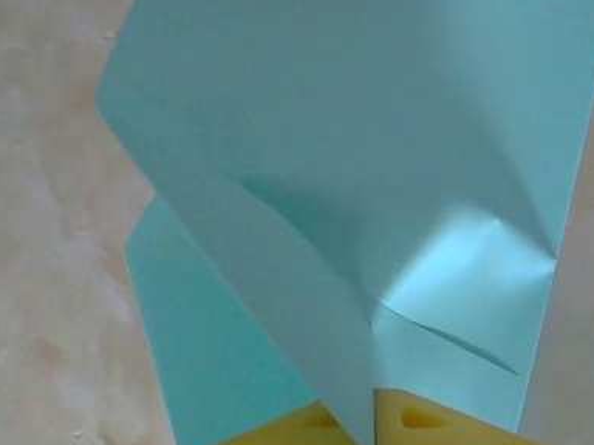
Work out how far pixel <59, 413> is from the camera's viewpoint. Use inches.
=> 6.5
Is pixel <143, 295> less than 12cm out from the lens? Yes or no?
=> no
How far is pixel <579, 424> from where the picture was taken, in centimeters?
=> 11.8
